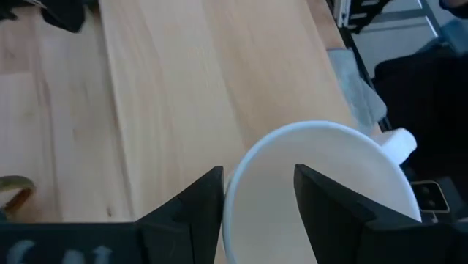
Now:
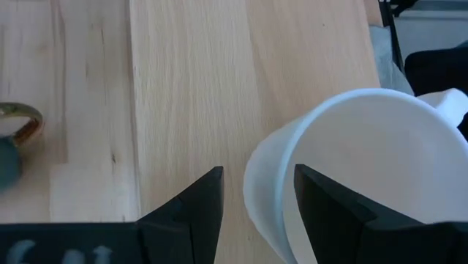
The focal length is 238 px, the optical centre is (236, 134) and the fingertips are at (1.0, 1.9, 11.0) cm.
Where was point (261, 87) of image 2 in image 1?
[240, 124]
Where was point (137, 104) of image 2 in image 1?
[128, 157]
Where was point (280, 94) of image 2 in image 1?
[257, 126]
